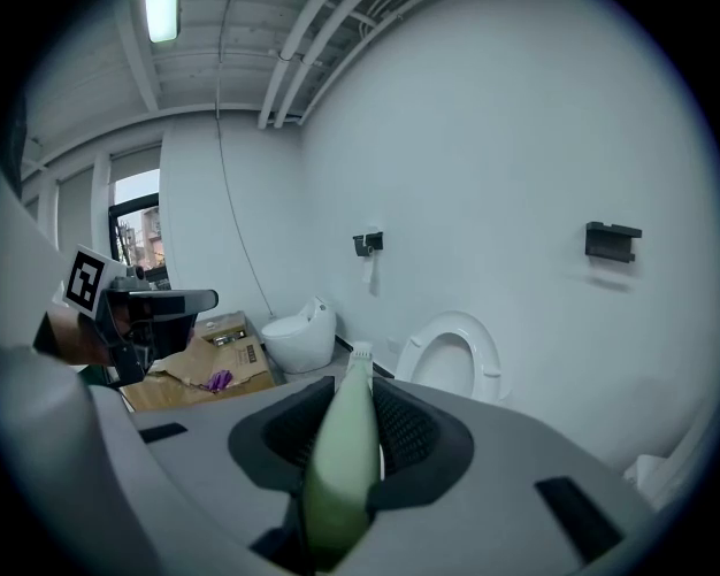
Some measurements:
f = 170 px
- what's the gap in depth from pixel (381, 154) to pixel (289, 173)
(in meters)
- 0.83 meters
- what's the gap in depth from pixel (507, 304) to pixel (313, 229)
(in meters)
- 1.27 meters
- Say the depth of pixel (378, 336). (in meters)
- 1.30 meters
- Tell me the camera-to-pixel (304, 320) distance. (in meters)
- 1.49 meters
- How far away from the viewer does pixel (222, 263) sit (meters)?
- 1.48 meters
